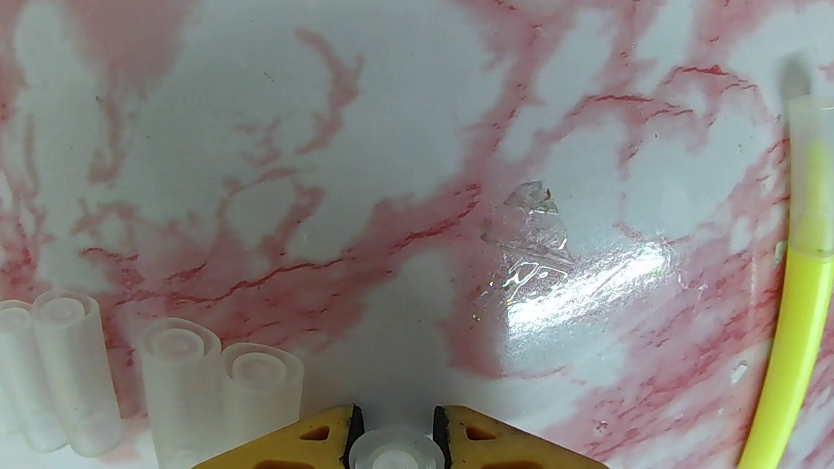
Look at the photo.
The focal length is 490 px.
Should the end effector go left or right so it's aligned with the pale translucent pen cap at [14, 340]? It's left for the pale translucent pen cap at [14, 340].
